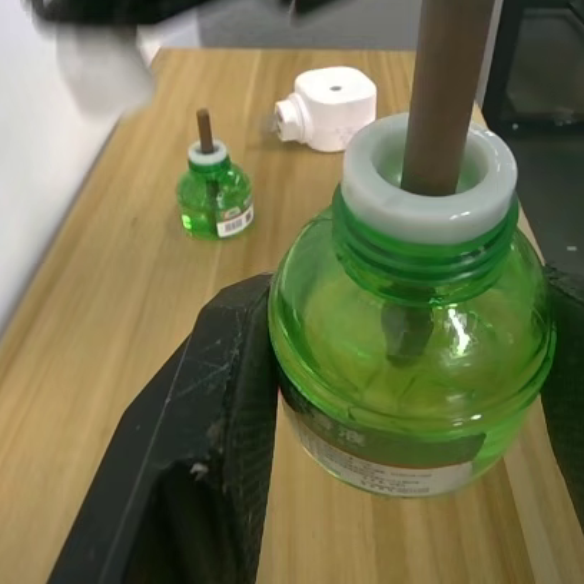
The real width of the green liquid bottle seen at (412, 329) is roughly 3.9 cm.
The object referred to as the green liquid bottle seen at (412, 329) is roughly 5.5 cm long.
The green liquid bottle seen at (412, 329) appears at a camera distance of 7.1 cm.
